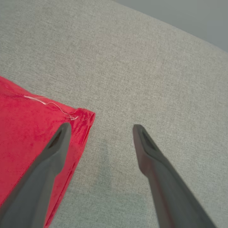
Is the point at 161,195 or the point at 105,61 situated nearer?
the point at 161,195

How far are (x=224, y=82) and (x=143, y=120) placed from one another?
173mm

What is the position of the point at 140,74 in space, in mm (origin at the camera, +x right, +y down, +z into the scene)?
(37, -57, 231)

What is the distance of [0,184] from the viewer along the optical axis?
151 mm

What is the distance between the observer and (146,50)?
24.8 centimetres

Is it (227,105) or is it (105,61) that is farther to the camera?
(227,105)

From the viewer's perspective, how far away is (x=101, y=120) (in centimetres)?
19.8

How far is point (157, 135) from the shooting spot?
0.216 metres

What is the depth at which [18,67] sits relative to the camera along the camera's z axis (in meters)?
0.182

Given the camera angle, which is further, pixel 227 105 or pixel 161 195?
pixel 227 105

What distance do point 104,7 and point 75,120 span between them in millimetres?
199

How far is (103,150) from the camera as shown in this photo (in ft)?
0.628

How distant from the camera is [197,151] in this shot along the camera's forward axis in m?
0.232

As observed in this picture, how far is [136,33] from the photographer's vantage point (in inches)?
9.98

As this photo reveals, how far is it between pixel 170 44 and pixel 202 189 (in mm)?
225

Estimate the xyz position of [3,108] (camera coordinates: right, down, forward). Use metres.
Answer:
(-0.128, -0.006, 0.165)

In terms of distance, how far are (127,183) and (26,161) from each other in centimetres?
12.2

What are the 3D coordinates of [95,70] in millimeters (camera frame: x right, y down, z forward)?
(-25, -59, 212)

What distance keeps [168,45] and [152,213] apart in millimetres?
250

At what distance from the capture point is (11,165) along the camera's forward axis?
156 millimetres

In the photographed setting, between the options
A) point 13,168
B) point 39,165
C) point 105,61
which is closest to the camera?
point 39,165

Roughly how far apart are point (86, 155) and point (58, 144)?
4.24 inches

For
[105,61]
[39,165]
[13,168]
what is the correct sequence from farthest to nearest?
[105,61]
[13,168]
[39,165]
